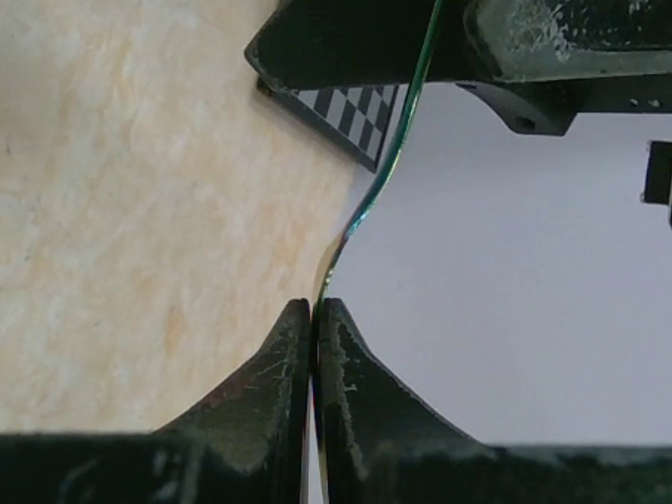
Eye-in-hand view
whether the spot at pixel (57, 172) is farther from the viewer than the spot at pixel (555, 297)
Write 1 for yes and 0 for no.
Answer:
0
whether the spot at pixel (346, 34) is farther from the viewer than the spot at pixel (112, 0)
Write 1 for yes and 0 for no.
Answer:
0
whether the spot at pixel (238, 338) is farther from the viewer than the spot at pixel (476, 212)
Write 1 for yes and 0 for no.
Answer:
0
how far between the spot at pixel (555, 297) and the spot at pixel (346, 34)
No need to be exact.
Answer:
65 centimetres.
depth of the spot at pixel (386, 258)
No need to be exact.
Answer:
80 centimetres.
How far apart are the spot at pixel (386, 258) and the spot at pixel (476, 212) in real space, point to point? No need to be exact.
Answer:
13 centimetres.
